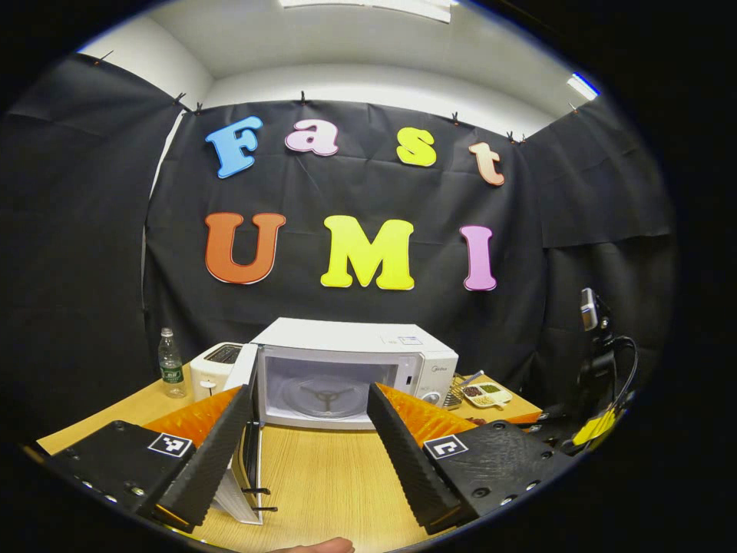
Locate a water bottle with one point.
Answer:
(171,362)

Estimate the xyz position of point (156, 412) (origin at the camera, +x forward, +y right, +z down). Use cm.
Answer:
(31.9, -46.5, 36.8)

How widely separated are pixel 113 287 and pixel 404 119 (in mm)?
1458

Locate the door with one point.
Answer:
(247, 453)

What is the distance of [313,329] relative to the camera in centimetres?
55.9

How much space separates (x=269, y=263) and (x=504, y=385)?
3.932 feet

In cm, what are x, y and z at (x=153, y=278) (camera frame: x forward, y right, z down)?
(67.0, -81.1, 0.5)

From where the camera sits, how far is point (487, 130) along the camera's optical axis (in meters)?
1.037

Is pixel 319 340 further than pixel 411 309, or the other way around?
pixel 411 309

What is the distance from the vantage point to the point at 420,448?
0.240 feet

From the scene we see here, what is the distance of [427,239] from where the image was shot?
2.998 feet

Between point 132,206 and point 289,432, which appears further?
point 132,206

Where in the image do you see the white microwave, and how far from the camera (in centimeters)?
(358, 361), 41.8 centimeters

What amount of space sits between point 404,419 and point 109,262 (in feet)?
3.147

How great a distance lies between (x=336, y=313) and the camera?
2.713ft

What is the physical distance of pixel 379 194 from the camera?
89.7cm

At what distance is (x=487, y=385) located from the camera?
68.1 centimetres

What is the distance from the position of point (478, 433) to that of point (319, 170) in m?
0.975

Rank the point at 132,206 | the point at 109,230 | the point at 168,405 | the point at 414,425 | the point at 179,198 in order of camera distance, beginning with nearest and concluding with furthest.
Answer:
the point at 414,425
the point at 168,405
the point at 109,230
the point at 132,206
the point at 179,198

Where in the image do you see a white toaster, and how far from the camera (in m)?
[215, 369], 0.389 m

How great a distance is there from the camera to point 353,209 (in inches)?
34.52
